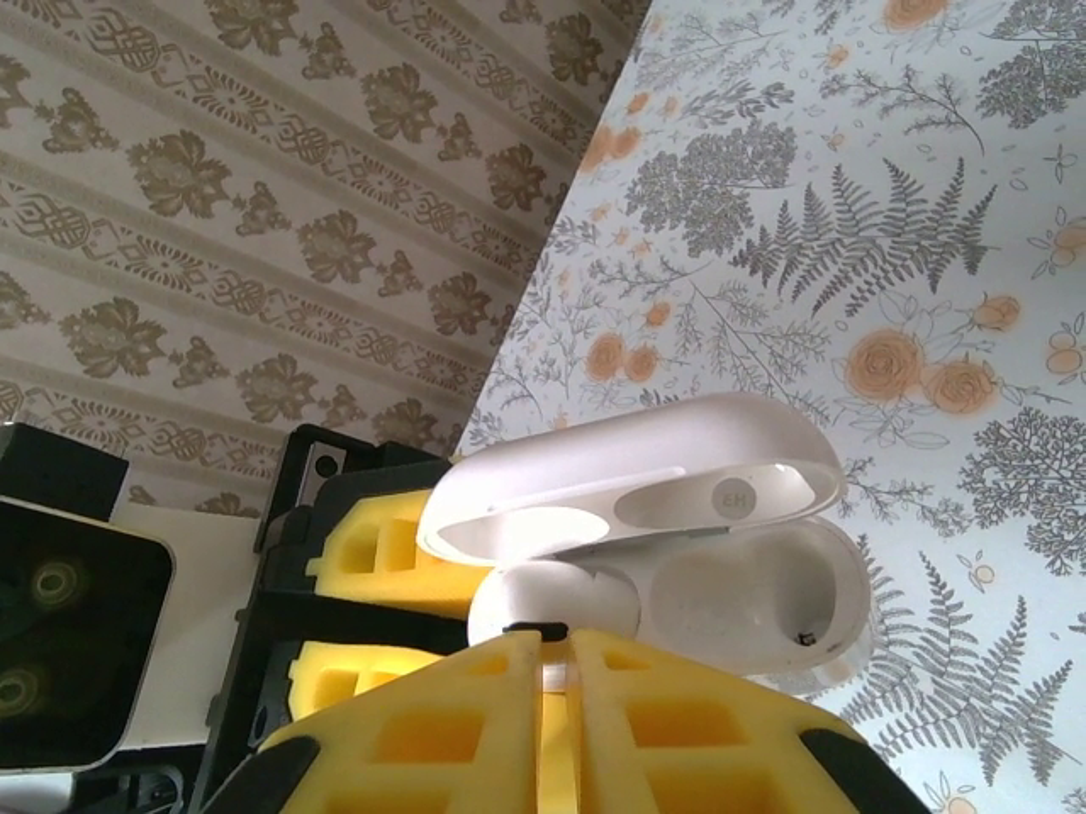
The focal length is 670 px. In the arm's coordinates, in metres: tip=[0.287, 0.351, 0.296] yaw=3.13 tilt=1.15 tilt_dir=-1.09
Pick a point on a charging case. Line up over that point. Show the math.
Charging case: pixel (662, 526)
Going straight down, the gripper lands at: (1068, 716)
Error right in the picture ≈ 0.018 m, ignoring height (the point only appears left of the landing spot because of the viewpoint)
Error up in the picture ≈ 0.015 m
Picture right, in the arm's axes = (cos(yaw), sin(yaw)) = (cos(3.13), sin(3.13)) = (-1.000, 0.012)
Picture up, in the arm's axes = (-sin(yaw), cos(yaw)) = (-0.012, -1.000)
Move = error right · picture right + error up · picture up = 0.018 · (-1.000, 0.012) + 0.015 · (-0.012, -1.000) = (-0.018, -0.015) m
Goal = tip + move = (0.287, 0.351) + (-0.018, -0.015) = (0.269, 0.336) m
Distance to move = √((-0.018)² + (-0.015)²) = 0.023 m
Lined up already (within 0.02 m)? 0.023 ≥ 0.02, so no
